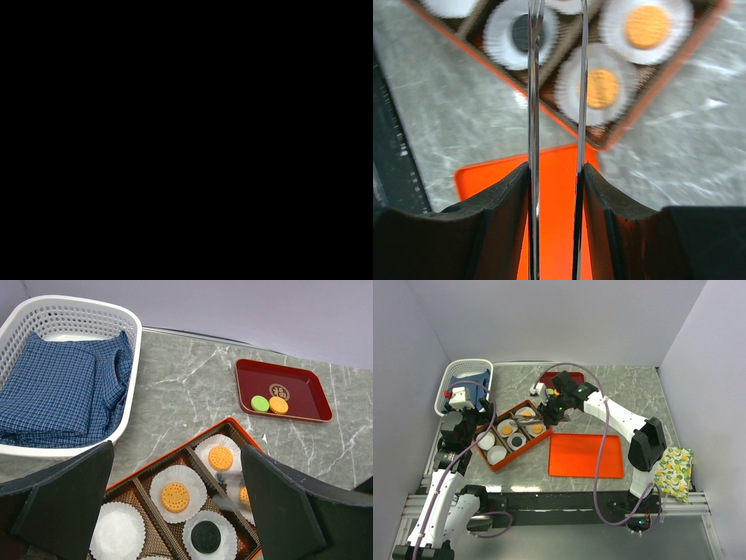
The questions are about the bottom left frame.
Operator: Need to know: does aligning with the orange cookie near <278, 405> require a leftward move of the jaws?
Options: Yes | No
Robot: No
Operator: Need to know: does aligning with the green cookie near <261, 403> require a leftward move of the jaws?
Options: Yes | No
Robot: No
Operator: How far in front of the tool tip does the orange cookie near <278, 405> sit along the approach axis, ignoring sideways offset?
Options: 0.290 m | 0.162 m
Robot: 0.290 m
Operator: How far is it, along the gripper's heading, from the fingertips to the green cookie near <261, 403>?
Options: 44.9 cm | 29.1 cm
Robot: 29.1 cm
